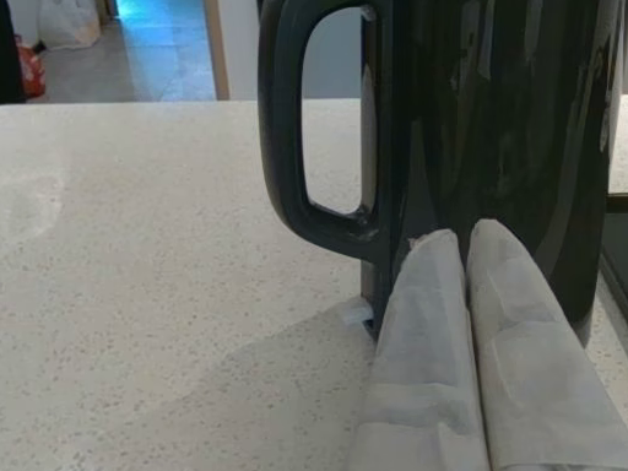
Guess how far the matte-black kettle located at 493,109 is from the lens. 37.0 cm
Say how far the matte-black kettle located at 493,109 is from the spot at pixel 412,90. 4.0 cm
i need the depth for the spot at pixel 274,379 47.0 cm
What's the distance to the spot at pixel 588,111 from the camera position? 37.3 cm
Find how much deeper the spot at pixel 80,86 is than the spot at pixel 176,153 in this image. 338.8 cm
